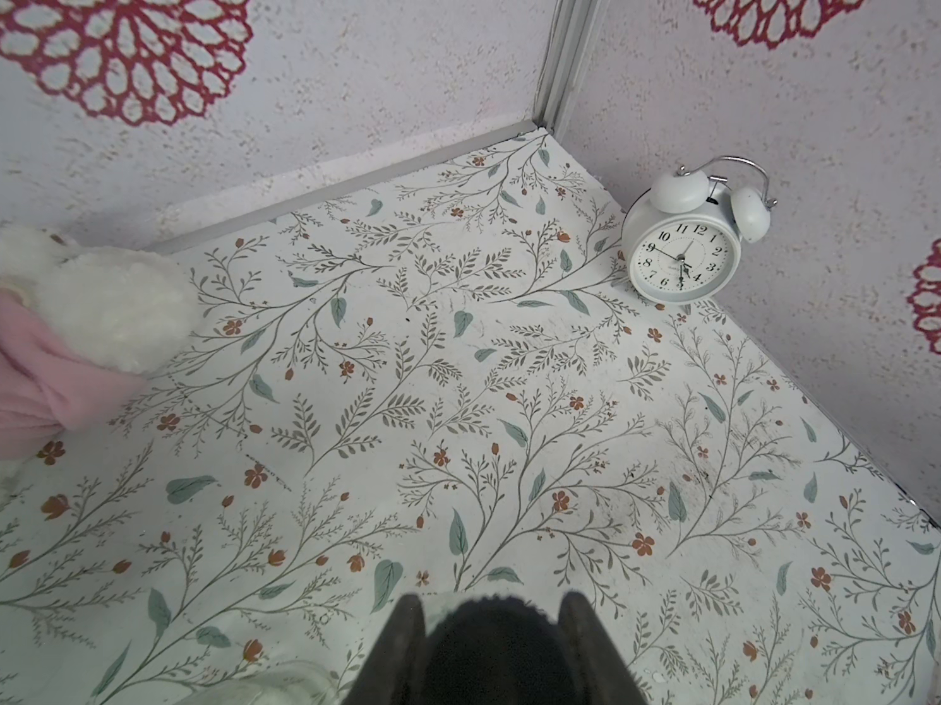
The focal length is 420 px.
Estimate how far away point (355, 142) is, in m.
0.48
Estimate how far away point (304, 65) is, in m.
0.40
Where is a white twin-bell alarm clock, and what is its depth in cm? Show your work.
Position in the image: (689, 225)
Opposite edges: (649, 190), (739, 260)
Size in pixels = sqrt((739 - 649)^2 + (260 - 190)^2) = 114 px
Real size ≈ 10.8 cm
Distance from the camera = focal length * real size / size in pixels = 420 * 10.8 / 114 = 39.8 cm
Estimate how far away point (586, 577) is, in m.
0.33
